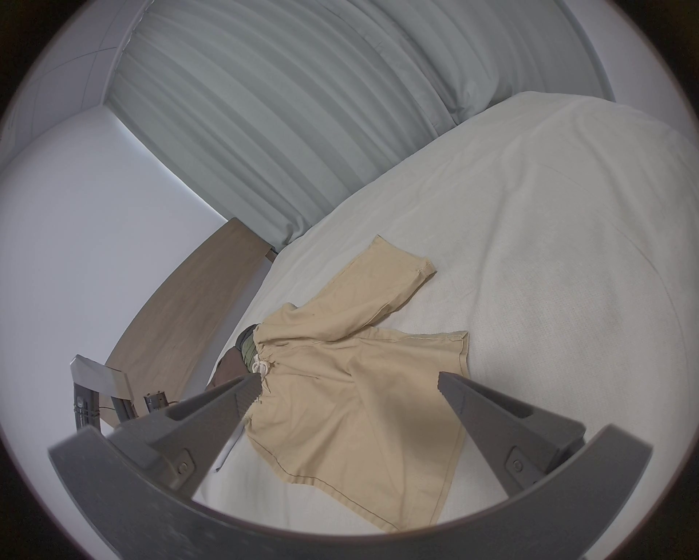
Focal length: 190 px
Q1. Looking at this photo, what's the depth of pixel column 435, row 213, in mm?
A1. 378

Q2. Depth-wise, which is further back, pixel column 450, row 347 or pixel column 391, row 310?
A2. pixel column 391, row 310

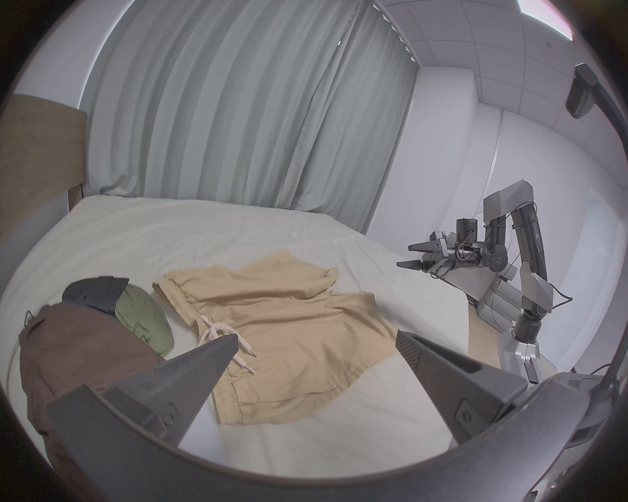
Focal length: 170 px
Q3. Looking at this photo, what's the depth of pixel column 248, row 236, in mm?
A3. 677

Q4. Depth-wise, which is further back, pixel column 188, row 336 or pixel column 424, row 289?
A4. pixel column 424, row 289

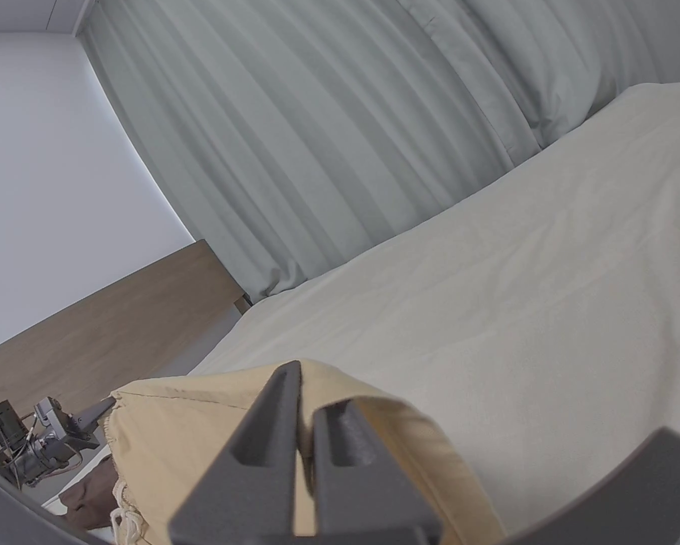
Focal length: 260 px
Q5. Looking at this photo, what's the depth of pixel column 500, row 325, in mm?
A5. 326

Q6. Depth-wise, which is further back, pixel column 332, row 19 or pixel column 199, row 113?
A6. pixel column 199, row 113

